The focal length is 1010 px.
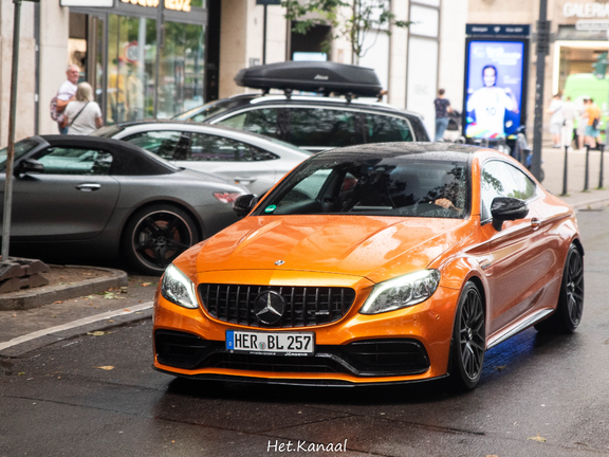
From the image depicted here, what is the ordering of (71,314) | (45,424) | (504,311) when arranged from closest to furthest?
(45,424)
(504,311)
(71,314)

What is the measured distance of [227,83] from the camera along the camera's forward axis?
2558 cm

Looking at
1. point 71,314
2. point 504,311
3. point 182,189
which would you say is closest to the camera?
point 504,311

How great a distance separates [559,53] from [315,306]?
156 feet

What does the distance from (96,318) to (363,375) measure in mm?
3236

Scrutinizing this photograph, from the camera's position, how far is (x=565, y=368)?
6360 millimetres

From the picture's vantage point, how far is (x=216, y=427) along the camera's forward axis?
16.4 ft

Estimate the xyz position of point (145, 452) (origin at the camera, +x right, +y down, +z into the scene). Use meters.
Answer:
(-0.72, 1.02, 4.61)

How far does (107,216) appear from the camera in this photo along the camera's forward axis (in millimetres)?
9777

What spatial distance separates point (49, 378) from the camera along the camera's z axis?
6.08 meters

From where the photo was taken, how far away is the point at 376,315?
5.24 metres

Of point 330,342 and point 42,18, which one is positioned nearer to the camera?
point 330,342

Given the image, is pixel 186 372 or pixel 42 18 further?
pixel 42 18

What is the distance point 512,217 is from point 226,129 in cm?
613

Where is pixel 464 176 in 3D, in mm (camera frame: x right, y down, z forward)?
(1028, -336, 6502)

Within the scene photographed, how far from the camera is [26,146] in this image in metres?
9.97

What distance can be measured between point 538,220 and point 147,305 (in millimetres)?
3368

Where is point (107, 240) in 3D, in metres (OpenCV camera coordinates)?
(-1.90, 0.12, 9.79)

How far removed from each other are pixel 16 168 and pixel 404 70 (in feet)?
80.0

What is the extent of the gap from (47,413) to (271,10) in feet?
71.6

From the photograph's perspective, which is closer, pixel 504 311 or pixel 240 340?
pixel 240 340

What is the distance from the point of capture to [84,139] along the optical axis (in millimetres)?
10005

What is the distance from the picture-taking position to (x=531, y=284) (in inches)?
267
